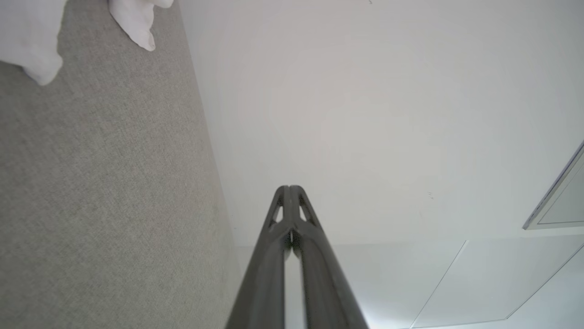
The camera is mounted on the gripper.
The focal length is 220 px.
### Point (50, 240) and point (124, 96): distance (centimeters)?
12 cm

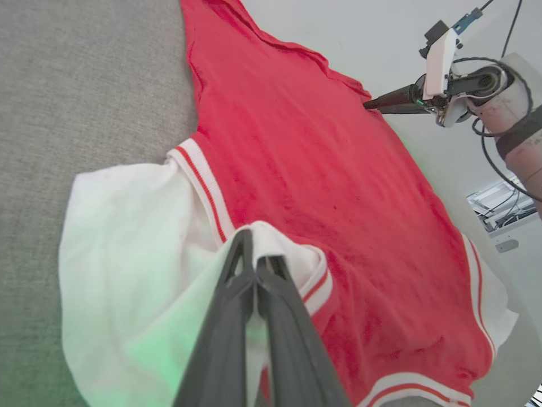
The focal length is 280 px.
### Point (35, 310) and the garment at (301, 158): distance (centimeters)?
19 cm

